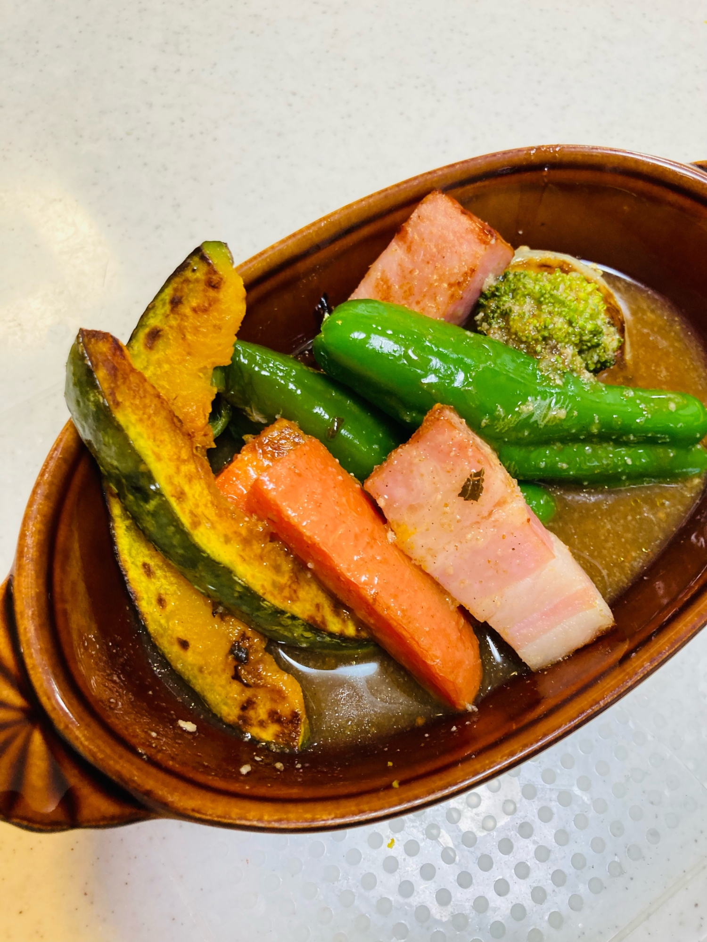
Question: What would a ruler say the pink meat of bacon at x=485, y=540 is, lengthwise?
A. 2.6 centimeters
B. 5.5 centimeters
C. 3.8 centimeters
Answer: B. 5.5 centimeters

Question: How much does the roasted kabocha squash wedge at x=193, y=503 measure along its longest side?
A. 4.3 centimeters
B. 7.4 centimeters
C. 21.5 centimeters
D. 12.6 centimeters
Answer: B. 7.4 centimeters

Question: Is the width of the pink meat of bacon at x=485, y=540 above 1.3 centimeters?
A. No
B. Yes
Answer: B. Yes

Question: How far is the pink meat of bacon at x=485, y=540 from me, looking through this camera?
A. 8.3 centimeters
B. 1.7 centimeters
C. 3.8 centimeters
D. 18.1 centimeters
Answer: D. 18.1 centimeters

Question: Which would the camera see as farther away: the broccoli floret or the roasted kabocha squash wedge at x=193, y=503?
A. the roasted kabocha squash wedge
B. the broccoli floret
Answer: B. the broccoli floret

